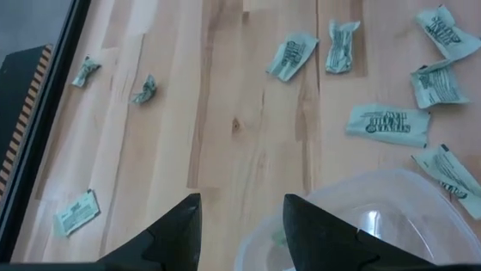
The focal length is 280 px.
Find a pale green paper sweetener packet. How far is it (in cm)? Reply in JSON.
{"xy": [435, 160], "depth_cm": 21.6}
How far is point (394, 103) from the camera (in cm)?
24.3
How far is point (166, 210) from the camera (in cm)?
28.7
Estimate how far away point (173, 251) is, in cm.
6.4
